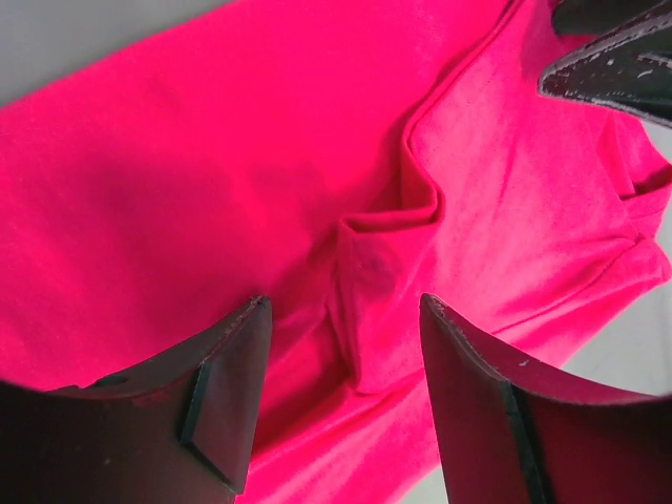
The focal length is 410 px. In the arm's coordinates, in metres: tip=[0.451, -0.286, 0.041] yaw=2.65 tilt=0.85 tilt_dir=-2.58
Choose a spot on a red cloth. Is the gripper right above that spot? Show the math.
Red cloth: pixel (341, 160)
Going straight down, the gripper lands at: (327, 297)
Error right in the picture ≈ 0.007 m
Error up in the picture ≈ 0.053 m
Picture right, in the arm's axes = (cos(yaw), sin(yaw)) = (cos(2.65), sin(2.65)) = (-0.882, 0.472)
Picture up, in the arm's axes = (-sin(yaw), cos(yaw)) = (-0.472, -0.882)
Move = error right × picture right + error up × picture up = 0.007 × (-0.882, 0.472) + 0.053 × (-0.472, -0.882) = (-0.031, -0.043) m
Goal = tip + move = (0.451, -0.286) + (-0.031, -0.043) = (0.420, -0.329) m
Length of the move = √((-0.031)² + (-0.043)²) = 0.053 m
Lined up (within 0.02 m)? 0.053 ≥ 0.02, so no
